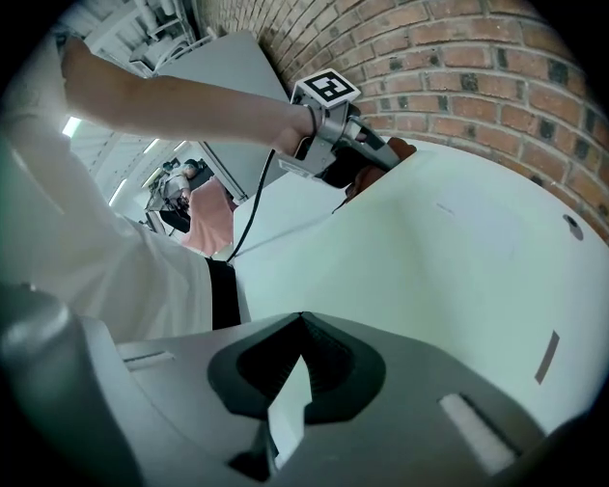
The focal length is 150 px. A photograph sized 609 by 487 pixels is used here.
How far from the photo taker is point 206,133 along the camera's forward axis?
0.454 feet

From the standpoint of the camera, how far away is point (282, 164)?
0.612 ft

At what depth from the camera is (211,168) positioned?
2.078ft

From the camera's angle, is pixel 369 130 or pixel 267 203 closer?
pixel 369 130

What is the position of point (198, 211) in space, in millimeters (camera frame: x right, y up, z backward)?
(-864, 259, -1017)

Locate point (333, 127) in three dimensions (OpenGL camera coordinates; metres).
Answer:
(0.036, 0.142, -0.149)

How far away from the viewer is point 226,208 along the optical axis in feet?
4.044

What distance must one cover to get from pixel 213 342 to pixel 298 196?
0.357m

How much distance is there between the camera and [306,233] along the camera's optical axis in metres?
0.265

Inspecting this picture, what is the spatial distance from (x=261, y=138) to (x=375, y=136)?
155 mm

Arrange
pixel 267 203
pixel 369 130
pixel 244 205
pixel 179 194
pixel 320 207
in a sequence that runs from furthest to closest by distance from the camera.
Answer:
pixel 179 194 → pixel 244 205 → pixel 267 203 → pixel 320 207 → pixel 369 130

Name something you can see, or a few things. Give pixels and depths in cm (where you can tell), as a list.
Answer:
- cloth [401, 148]: 18.0 cm
- board [290, 402]

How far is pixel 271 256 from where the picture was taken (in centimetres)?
26.8

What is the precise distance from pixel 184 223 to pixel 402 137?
7.172 feet

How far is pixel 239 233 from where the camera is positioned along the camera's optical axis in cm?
37.9

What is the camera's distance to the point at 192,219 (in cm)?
104.2

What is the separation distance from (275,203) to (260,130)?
0.808 feet

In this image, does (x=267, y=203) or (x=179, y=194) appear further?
(x=179, y=194)
